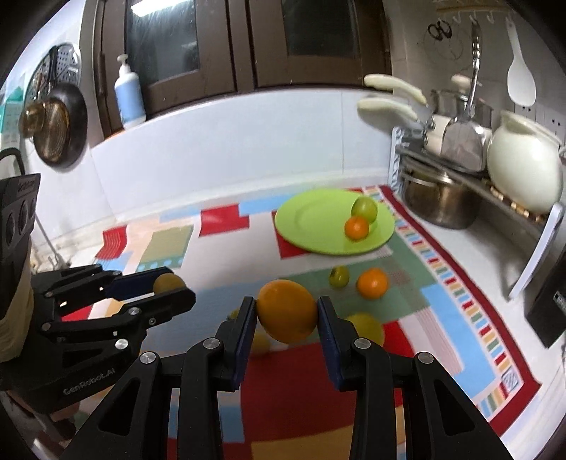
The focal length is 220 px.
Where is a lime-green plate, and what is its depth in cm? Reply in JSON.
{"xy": [311, 221], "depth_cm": 41.0}
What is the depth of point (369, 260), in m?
0.317
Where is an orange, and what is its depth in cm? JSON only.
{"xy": [287, 313], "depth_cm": 10.4}
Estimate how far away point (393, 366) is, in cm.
6.5
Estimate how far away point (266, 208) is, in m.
0.463
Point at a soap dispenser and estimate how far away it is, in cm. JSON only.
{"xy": [132, 91], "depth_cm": 29.2}
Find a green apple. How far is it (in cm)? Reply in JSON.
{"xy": [364, 206], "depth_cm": 36.3}
